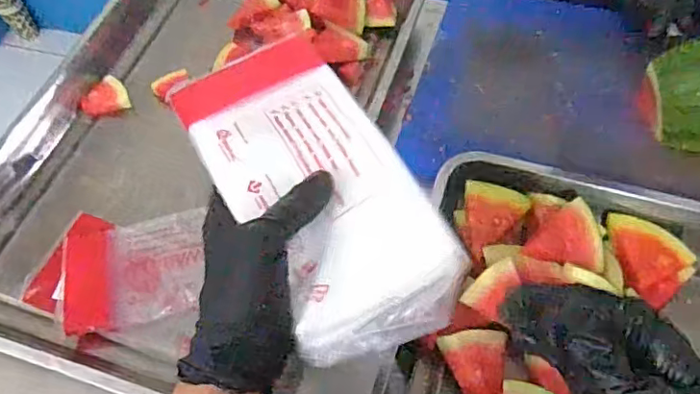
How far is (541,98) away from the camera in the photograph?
2.156 feet

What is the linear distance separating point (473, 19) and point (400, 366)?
1.447ft

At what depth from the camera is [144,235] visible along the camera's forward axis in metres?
0.594

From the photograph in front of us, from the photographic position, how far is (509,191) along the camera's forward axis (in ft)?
1.859

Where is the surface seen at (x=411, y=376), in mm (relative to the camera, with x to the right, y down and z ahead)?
(55, 163, 518)

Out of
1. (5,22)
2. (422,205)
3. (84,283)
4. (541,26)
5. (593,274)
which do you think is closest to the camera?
(422,205)

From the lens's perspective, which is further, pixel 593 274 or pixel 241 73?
pixel 593 274

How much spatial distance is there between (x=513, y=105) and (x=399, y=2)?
0.709 feet

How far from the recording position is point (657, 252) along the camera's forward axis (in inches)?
21.21

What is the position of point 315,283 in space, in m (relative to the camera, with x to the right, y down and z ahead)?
(-0.019, 0.049, 0.325)

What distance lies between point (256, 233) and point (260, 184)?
0.110 feet

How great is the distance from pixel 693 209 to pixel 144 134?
0.620 metres

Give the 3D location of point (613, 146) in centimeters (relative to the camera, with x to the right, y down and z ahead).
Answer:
(29.0, -5.5, 62.8)

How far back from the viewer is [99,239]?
595mm

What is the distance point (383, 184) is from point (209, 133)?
0.391 ft

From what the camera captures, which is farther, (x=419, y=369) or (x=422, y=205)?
(x=419, y=369)

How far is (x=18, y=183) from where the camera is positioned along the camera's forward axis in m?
0.649

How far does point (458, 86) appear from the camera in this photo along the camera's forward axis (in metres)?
0.677

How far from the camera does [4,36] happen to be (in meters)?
1.991

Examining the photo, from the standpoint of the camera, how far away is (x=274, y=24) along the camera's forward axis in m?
0.755

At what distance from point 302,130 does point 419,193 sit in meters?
0.085

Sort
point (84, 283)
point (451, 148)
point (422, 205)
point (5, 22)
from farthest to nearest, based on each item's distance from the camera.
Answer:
point (5, 22)
point (451, 148)
point (84, 283)
point (422, 205)

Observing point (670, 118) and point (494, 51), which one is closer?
point (670, 118)
